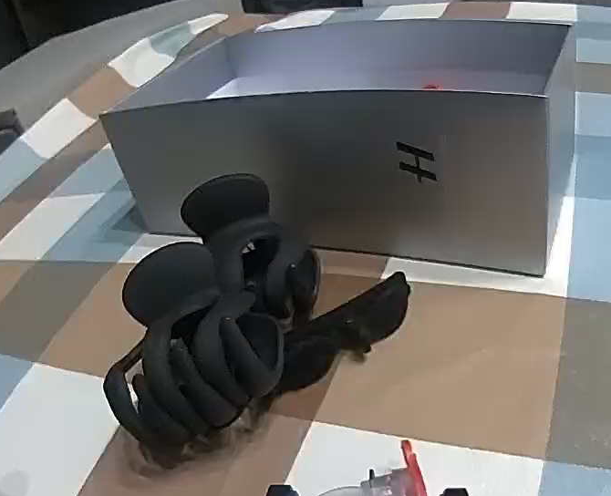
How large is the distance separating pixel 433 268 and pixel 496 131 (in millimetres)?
58

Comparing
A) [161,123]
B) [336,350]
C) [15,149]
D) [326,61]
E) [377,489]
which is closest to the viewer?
[377,489]

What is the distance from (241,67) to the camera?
301 millimetres

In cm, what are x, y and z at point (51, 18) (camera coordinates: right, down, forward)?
(-113.9, -106.7, 219.7)

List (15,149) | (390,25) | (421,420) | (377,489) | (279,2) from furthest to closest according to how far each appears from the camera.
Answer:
1. (279,2)
2. (15,149)
3. (390,25)
4. (421,420)
5. (377,489)

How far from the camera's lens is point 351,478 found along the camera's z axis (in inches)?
5.26

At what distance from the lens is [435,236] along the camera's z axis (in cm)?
18.9

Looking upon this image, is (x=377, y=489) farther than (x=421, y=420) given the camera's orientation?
No

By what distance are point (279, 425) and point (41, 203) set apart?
27.4 cm

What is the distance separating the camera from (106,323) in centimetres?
21.7

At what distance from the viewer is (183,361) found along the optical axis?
128mm

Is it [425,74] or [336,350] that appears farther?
[425,74]

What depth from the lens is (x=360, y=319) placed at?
167 mm

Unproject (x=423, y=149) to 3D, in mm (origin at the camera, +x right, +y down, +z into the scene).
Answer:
(36, -31, 171)

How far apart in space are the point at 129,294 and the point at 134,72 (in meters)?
0.430

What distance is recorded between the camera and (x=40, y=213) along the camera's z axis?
13.28 inches

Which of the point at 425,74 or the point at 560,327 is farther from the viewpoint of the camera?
the point at 425,74

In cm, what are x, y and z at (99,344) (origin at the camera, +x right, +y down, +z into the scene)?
(-8.0, 3.4, 20.7)

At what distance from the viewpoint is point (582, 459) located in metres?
0.120

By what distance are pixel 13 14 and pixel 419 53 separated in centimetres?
266.5

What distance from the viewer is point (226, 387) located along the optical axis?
130mm

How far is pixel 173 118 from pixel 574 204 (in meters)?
0.161

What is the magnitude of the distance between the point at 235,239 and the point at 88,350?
78mm
